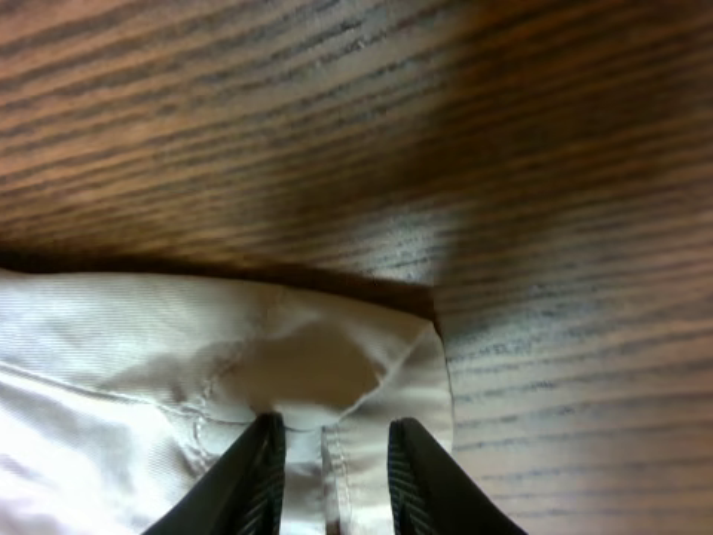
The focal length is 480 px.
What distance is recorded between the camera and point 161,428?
0.120 m

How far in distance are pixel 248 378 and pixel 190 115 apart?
0.056 metres

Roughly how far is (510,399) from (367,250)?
0.047 m

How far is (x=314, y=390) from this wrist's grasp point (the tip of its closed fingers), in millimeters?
12

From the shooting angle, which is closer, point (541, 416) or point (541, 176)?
point (541, 176)

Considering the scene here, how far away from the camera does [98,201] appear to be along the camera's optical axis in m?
0.093

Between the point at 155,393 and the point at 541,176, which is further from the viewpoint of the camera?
the point at 155,393

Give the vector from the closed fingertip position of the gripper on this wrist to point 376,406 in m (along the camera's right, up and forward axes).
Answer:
(0.009, 0.004, 0.012)

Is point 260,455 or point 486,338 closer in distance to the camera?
point 260,455

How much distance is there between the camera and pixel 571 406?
104 mm

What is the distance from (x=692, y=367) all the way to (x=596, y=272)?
0.096 ft

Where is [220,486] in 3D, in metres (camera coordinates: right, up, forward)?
(-0.018, -0.029, 0.064)

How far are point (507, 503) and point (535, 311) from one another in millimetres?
64

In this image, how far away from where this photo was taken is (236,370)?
0.105 meters

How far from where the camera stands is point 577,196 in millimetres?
78

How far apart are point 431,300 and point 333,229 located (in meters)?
0.024

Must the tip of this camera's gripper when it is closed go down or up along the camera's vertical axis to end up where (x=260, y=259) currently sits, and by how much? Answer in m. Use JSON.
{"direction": "up", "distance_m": 0.036}

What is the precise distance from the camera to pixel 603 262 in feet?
0.276

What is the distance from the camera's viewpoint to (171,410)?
0.114 metres

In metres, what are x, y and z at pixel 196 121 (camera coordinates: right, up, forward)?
(-0.027, 0.025, 0.081)

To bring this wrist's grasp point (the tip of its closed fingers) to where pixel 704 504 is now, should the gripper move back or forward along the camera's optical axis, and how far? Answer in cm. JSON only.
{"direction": "forward", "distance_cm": 2.0}

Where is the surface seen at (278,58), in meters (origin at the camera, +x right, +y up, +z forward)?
(-0.012, 0.032, 0.073)

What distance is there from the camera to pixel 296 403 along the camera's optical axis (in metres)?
0.104

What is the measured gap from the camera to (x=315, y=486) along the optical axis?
4.64 inches
